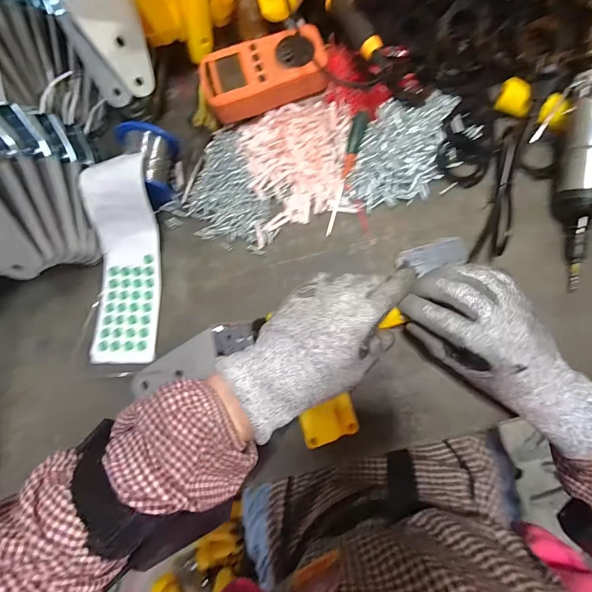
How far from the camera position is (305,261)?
1.170 feet

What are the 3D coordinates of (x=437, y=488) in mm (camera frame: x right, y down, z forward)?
(174, 229, 419)

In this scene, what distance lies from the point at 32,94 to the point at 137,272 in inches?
7.61

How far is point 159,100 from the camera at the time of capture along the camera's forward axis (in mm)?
391

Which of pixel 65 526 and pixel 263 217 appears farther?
pixel 263 217

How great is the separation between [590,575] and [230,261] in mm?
453

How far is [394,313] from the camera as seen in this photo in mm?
298

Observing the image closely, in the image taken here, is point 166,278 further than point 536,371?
Yes

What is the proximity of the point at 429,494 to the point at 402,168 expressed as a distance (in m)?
0.38

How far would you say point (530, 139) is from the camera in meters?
0.31

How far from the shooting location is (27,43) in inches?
11.84

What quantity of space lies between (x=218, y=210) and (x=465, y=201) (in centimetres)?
26.9

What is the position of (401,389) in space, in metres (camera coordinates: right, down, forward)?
(0.101, 0.085, 0.317)

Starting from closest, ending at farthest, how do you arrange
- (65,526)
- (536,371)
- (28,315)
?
(65,526)
(536,371)
(28,315)

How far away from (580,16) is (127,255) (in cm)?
56.8

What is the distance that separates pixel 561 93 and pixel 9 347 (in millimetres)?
624

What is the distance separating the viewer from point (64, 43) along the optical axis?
0.34 meters

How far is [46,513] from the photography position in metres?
0.21

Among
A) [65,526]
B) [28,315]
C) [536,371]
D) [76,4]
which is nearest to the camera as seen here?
[65,526]

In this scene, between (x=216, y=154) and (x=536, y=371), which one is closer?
(x=536, y=371)

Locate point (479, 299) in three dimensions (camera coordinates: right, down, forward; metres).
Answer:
(0.142, 0.001, 0.248)

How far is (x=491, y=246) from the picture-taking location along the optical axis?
0.32 meters

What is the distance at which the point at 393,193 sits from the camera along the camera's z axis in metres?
0.34
